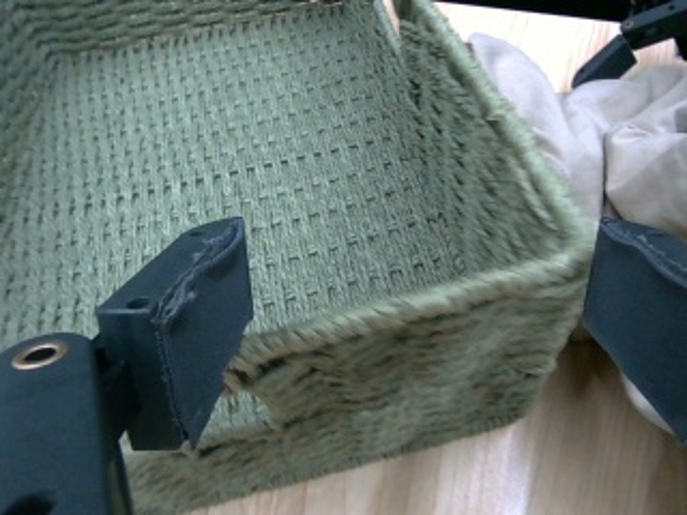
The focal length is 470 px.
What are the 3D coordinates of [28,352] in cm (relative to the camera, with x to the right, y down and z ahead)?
(-4.7, 1.4, 7.3)

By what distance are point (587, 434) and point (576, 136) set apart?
0.462 feet

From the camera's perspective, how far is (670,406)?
7.5cm

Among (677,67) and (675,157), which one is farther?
(677,67)

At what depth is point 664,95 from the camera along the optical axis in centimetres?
24.0

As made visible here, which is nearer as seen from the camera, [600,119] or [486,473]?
[486,473]

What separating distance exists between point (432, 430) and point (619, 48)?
25.3 centimetres

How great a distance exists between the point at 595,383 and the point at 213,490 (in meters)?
0.165

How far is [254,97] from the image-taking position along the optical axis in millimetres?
319

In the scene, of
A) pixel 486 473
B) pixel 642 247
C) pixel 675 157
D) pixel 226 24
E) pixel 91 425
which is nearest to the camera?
pixel 91 425

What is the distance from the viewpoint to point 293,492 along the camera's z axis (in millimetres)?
189

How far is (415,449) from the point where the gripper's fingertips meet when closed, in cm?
10.7

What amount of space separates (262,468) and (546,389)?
12.3cm

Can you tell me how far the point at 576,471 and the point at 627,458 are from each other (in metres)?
0.022

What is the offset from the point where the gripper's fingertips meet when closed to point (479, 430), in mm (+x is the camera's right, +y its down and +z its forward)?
(36, 65, 77)

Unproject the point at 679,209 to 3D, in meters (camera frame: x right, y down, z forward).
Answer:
(0.119, -0.017, 0.154)

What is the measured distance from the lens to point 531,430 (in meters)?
0.189

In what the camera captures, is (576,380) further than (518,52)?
No

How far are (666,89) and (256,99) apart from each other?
25.0 centimetres

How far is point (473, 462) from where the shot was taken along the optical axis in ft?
0.608

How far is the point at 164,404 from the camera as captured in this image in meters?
0.077

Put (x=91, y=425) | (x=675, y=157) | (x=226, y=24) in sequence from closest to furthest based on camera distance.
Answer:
(x=91, y=425) < (x=675, y=157) < (x=226, y=24)

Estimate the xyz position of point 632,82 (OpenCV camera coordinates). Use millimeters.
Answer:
(165, -100, 250)

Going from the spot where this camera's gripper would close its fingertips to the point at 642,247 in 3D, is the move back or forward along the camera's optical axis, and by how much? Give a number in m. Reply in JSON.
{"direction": "back", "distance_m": 0.029}

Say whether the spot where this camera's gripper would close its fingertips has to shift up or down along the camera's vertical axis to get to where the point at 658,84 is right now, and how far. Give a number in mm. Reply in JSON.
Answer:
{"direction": "up", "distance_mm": 104}

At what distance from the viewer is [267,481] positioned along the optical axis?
0.606 ft

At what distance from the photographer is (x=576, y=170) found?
0.209 metres
